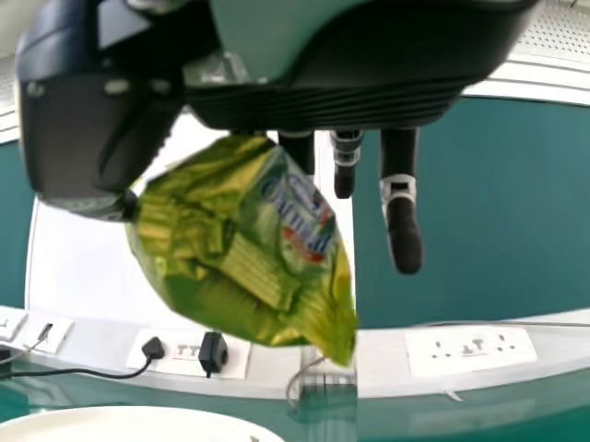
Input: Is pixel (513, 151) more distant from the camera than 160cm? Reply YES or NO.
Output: NO.
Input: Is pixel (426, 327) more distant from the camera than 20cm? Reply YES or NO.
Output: YES.
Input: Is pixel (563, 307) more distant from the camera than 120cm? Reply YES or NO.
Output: NO.
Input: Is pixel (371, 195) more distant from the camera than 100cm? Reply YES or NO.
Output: NO.
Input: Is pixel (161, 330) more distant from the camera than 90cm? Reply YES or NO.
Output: NO.
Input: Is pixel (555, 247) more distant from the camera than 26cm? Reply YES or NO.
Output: YES.
